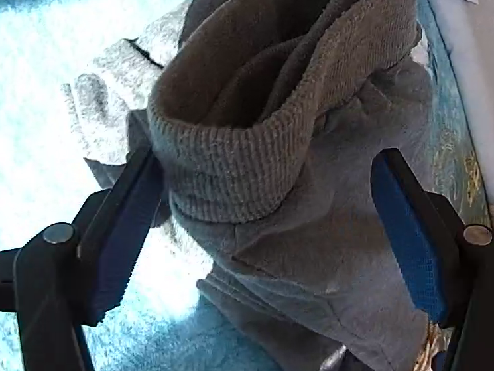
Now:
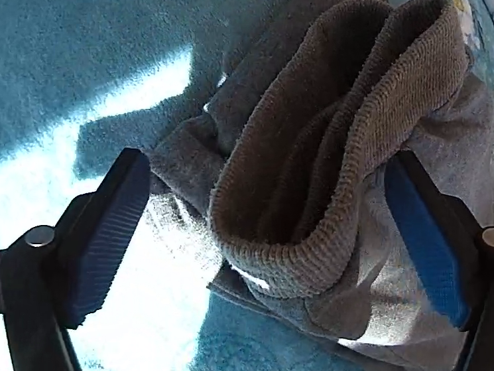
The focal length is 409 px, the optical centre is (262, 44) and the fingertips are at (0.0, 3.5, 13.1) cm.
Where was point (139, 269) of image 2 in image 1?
[46, 150]
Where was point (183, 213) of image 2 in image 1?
[108, 108]
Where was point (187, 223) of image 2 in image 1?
[110, 119]
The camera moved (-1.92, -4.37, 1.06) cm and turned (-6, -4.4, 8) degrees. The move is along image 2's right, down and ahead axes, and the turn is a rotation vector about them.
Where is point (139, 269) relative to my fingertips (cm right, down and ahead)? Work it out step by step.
Same point in image 1: (46, 150)
Lens distortion: too large to triangulate
Depth by eye ≈ 13.9 cm
Right of the camera ≈ -4.9 cm
Down from the camera ≈ 8.9 cm
From the fingertips = (right, down, depth) − fingertips = (-4.9, 8.9, 13.9) − (0.0, 3.5, 13.1) = (-4.9, 5.4, 0.8) cm
Between the fingers? no
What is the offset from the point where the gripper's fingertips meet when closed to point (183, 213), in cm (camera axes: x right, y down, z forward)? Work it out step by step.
Same point in image 1: (108, 108)
Lens distortion: large, but it has little effect on this depth
Corrected for the turn = (108, 108) rotated by (6, 4.4, -8) degrees = (152, 82)
Disparity in y = 82 − 213 = -131 px
Pixels from centre = 82 − 44 = 38 px
Depth = (focal length × move down − pixels from centre × move ahead) / disparity = (409 × (-4.37) − 38 × 1.06) / (-131) = (-1787.33 − 40.28) / (-131) = -1827.61 / (-131) = 14.0 cm
Right of the camera ≈ -2.9 cm
Down from the camera ≈ 6.2 cm
From the fingertips = (right, down, depth) − fingertips = (-2.9, 6.2, 14.0) − (0.0, 3.5, 13.1) = (-2.9, 2.7, 0.9) cm
Between the fingers? no
